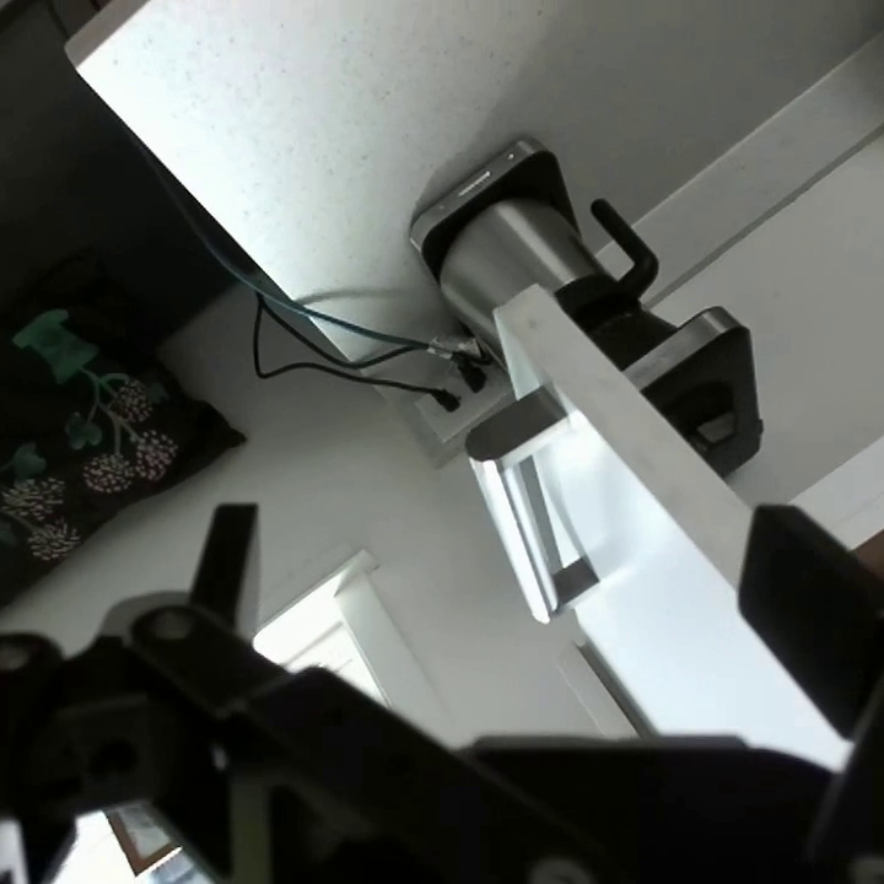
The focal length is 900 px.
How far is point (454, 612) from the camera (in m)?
1.08
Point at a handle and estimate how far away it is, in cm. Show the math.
Location: (636, 280)
Edges: (615, 209), (644, 292)
Apparent size = √((644 − 615)² + (292 − 209)²) = 88 px
True size ≈ 9.3 cm
Distance = focal length × true size ÷ apparent size = 900 × 9.3 ÷ 88 = 95.1 cm
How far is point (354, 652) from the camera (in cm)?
113.8
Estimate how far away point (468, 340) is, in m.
1.10
